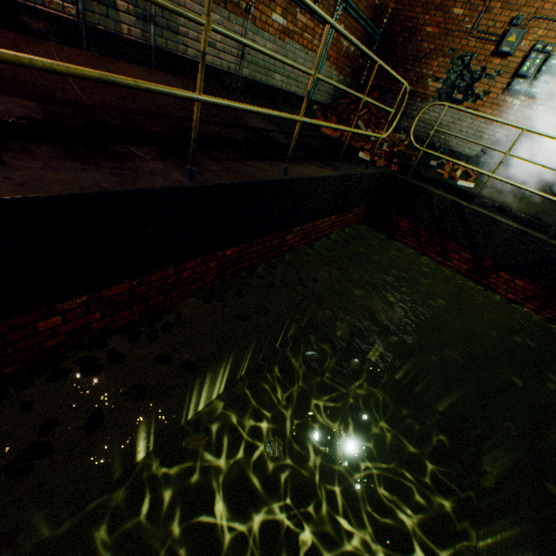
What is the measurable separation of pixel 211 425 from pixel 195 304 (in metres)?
3.15

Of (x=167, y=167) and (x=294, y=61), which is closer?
(x=167, y=167)

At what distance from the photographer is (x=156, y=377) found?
328 cm

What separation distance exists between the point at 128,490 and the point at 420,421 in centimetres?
609

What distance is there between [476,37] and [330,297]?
6.46m

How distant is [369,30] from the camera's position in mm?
6336

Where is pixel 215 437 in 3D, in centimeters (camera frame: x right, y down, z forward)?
(-113, 289, 504)

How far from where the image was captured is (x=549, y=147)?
5.63m

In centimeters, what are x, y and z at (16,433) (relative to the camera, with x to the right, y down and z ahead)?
(-201, 120, 214)

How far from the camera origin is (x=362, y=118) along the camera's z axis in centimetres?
701

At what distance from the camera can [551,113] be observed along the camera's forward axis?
5609 millimetres

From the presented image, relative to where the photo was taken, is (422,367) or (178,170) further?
(422,367)

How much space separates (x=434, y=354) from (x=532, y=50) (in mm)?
6394

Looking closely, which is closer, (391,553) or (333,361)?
(391,553)

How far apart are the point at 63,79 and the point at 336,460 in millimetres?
7229

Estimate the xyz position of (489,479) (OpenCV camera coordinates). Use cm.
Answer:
(166, 158, 218)

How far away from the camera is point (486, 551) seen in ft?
14.1

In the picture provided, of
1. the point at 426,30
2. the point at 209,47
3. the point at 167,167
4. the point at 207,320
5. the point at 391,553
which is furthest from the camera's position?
the point at 426,30

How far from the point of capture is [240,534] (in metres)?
4.41

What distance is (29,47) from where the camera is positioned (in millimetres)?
2434

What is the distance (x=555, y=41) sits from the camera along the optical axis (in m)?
5.30

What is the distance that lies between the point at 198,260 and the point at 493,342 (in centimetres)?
594

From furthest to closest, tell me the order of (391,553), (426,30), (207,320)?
(426,30)
(391,553)
(207,320)
